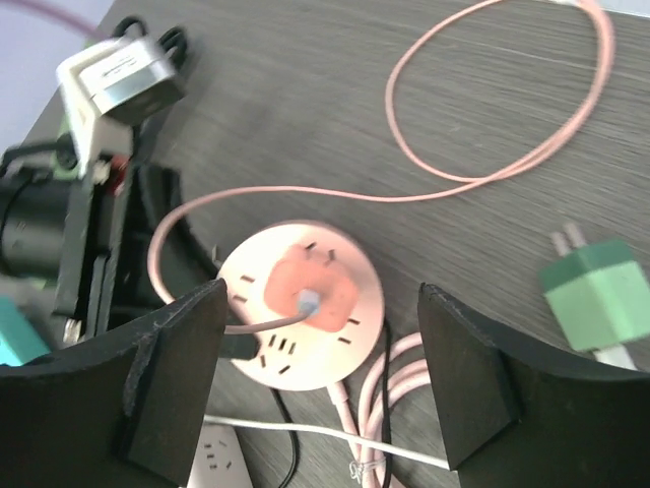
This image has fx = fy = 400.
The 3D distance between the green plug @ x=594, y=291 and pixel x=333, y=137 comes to 0.21 m.
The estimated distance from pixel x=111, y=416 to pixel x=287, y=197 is 0.26 m.
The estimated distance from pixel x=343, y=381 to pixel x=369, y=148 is 0.17 m.
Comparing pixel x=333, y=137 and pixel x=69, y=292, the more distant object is pixel x=333, y=137.
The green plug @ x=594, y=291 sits 0.18 m from the camera.
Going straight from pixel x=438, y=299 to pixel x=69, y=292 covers 0.18 m.
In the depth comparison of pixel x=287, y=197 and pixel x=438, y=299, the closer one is pixel x=438, y=299.
